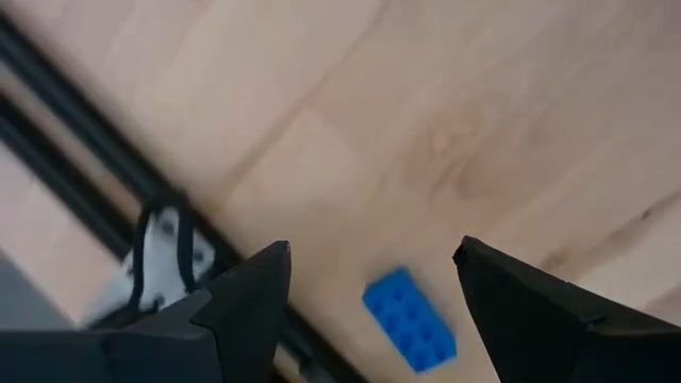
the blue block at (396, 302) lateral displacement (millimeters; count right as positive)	24
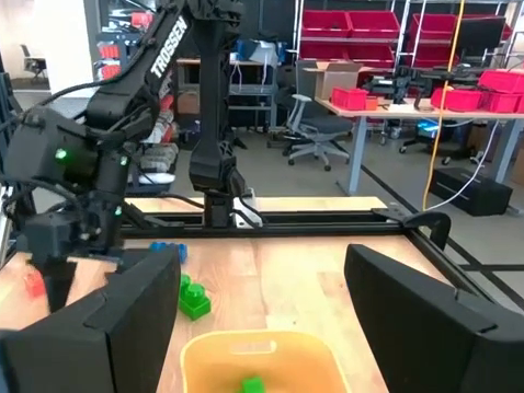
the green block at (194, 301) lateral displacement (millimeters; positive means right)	-56
